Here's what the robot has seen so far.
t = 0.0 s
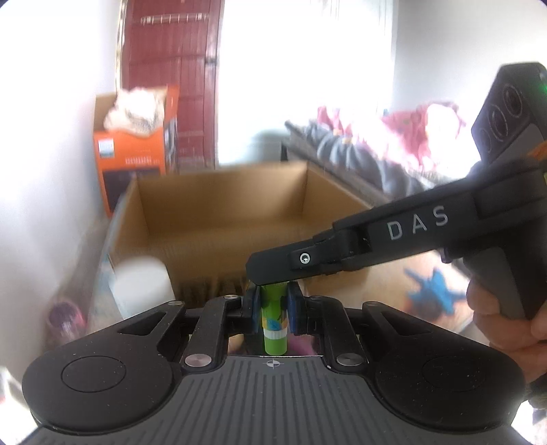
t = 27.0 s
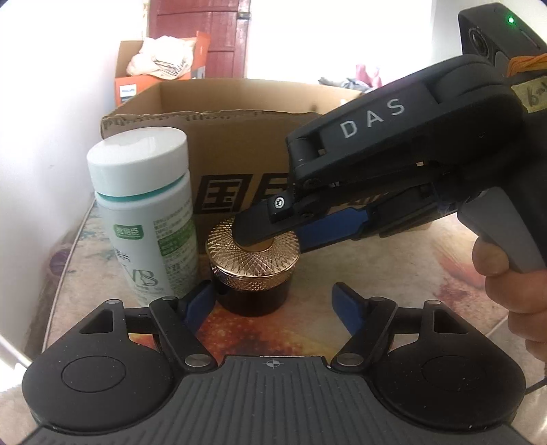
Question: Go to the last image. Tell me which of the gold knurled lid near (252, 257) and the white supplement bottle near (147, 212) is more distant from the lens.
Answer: The gold knurled lid.

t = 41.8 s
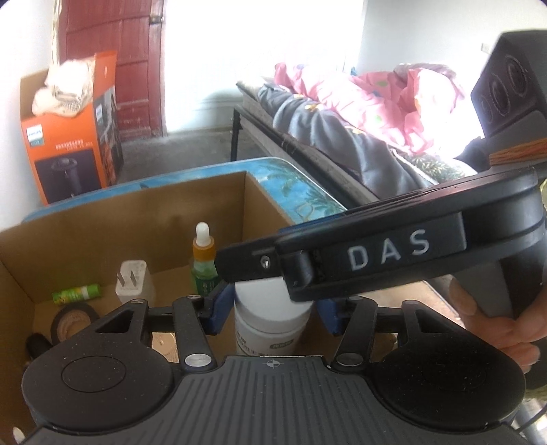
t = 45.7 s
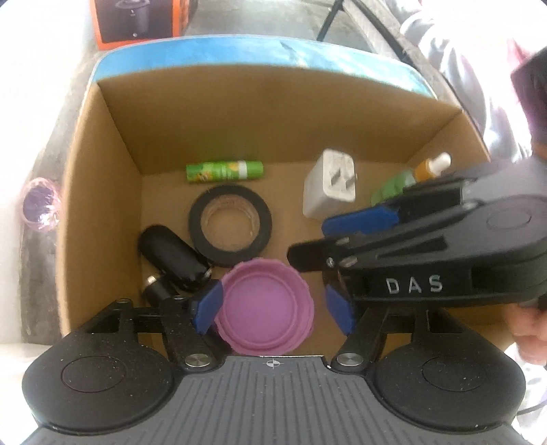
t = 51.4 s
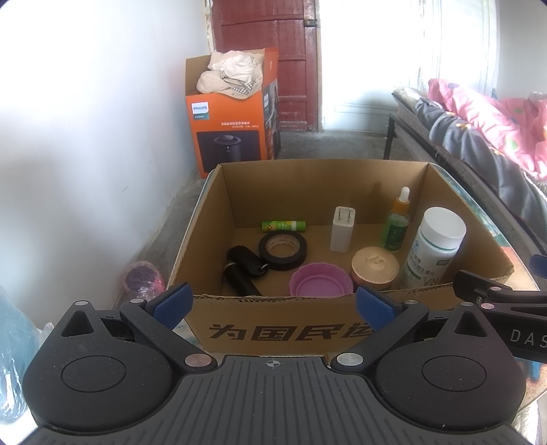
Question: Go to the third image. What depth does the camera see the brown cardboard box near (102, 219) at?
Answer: 20.5 cm.

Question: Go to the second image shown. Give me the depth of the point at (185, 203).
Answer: 12.2 cm.

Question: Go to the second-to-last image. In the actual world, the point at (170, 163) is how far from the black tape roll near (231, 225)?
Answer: 7.3 cm.

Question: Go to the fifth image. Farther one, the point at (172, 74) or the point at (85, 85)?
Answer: The point at (172, 74).

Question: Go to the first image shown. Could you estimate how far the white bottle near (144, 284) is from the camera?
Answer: 17.2 cm.

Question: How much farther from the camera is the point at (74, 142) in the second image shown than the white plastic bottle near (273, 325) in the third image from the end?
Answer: 66.6 cm.

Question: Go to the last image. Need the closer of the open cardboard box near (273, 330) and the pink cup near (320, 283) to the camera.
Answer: The open cardboard box.

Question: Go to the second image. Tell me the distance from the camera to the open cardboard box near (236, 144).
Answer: 14.6 cm.

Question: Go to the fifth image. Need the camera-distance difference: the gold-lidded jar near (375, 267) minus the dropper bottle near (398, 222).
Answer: -4.1 cm.

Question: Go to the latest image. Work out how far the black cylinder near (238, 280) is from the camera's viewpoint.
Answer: 29.6 cm.

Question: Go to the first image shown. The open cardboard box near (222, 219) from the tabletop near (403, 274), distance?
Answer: 31.5 cm.

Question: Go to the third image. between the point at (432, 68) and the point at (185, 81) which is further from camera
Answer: The point at (185, 81).

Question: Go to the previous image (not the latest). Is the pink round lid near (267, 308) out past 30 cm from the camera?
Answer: No.

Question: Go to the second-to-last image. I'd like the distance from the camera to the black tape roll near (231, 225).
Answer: 19.5 cm.

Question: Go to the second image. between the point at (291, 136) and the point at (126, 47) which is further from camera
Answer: The point at (126, 47).

